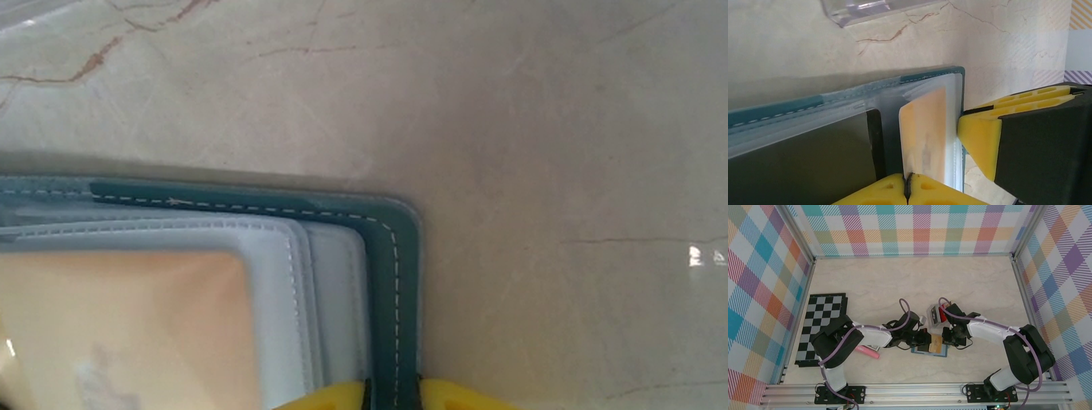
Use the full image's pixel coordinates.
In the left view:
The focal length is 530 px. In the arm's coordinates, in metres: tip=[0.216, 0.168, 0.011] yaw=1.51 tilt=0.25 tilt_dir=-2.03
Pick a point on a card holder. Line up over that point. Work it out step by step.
Card holder: at (390, 274)
Going straight down, the gripper lands at: (393, 398)
Offset right in the picture: about 0.001 m
Offset up in the picture: about 0.024 m
Picture right, in the arm's axes = (cos(yaw), sin(yaw)) = (cos(1.51), sin(1.51)) = (0.061, 0.998)
Picture up, in the arm's axes = (-sin(yaw), cos(yaw)) = (-0.998, 0.061)
Move = offset right * picture right + offset up * picture up = 0.001 * (0.061, 0.998) + 0.024 * (-0.998, 0.061) = (-0.024, 0.002) m
Target = tip + move = (0.216, 0.168) + (-0.024, 0.002) = (0.192, 0.170) m
Distance to move = sqrt((-0.024)^2 + 0.002^2) = 0.024 m
Lined up before the move (within 0.02 m)? 0.024 >= 0.02, so no
